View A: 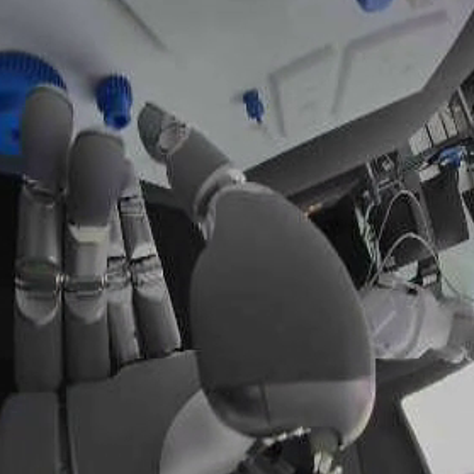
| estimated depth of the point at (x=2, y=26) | 4 cm |
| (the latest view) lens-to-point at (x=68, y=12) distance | 6 cm |
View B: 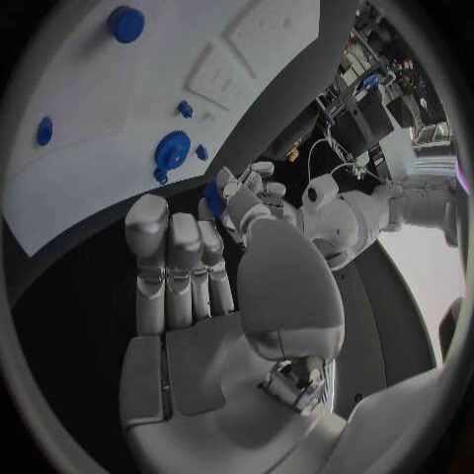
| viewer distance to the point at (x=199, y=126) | 19 cm |
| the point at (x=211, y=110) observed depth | 17 cm |
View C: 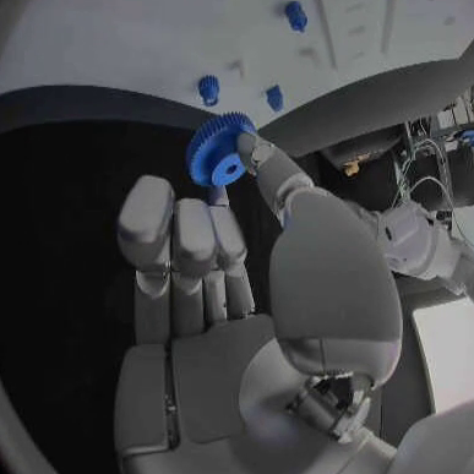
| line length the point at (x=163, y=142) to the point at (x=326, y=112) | 58 cm |
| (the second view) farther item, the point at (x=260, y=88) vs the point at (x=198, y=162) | The point at (x=198, y=162) |
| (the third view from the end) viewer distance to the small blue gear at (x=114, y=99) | 10 cm |
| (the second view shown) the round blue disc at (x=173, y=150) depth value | 17 cm |
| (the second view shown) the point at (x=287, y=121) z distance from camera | 45 cm |
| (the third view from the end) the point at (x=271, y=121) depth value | 22 cm |
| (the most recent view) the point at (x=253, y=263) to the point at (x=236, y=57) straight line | 93 cm |
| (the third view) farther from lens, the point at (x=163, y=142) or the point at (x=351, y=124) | The point at (x=163, y=142) |
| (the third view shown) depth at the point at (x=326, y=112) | 27 cm |
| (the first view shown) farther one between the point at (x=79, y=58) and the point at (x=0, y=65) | The point at (x=79, y=58) |
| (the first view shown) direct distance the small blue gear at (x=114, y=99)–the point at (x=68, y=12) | 4 cm |
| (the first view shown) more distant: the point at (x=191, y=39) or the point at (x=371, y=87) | The point at (x=371, y=87) |
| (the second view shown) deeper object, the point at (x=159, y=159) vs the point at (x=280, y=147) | The point at (x=280, y=147) |
